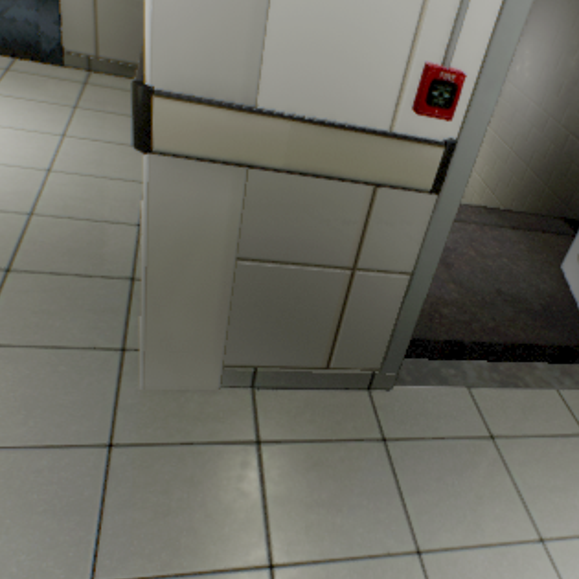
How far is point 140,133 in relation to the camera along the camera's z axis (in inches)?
70.1

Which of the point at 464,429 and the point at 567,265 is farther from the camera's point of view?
the point at 567,265

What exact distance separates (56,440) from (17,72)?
3.54m

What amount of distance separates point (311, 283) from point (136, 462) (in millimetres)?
859

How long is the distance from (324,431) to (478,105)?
1.33 metres

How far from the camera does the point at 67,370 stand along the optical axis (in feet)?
7.89

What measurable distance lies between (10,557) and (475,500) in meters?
1.52

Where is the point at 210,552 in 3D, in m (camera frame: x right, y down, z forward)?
(-0.23, 0.82, 1.85)

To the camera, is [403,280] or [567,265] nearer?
[403,280]

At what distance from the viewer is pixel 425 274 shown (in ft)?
7.25

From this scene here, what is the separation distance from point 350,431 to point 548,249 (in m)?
2.51

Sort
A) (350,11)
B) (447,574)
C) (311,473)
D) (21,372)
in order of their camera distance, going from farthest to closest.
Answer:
1. (21,372)
2. (311,473)
3. (447,574)
4. (350,11)

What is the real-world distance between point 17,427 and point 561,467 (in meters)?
2.08

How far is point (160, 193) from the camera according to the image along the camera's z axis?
1.91 metres

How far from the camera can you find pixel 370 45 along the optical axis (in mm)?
1729

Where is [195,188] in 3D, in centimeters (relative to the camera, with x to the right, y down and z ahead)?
(-27, -30, 191)

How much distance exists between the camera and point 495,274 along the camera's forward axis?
3583 mm

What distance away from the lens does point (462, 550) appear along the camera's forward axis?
193 cm

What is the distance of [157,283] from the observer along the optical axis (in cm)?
210

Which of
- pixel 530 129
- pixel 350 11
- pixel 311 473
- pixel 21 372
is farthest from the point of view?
pixel 530 129

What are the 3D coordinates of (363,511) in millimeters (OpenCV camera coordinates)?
(267, 792, 2024)

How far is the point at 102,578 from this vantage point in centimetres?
175

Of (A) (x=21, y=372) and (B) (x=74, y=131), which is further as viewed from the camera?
(B) (x=74, y=131)
